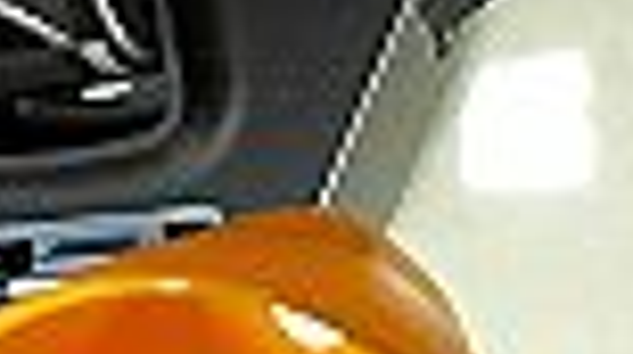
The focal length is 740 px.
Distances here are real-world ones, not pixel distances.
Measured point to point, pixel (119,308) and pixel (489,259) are 69 centimeters apart.
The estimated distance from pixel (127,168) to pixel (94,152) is 3 centimeters.
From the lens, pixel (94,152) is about 52 centimeters away.
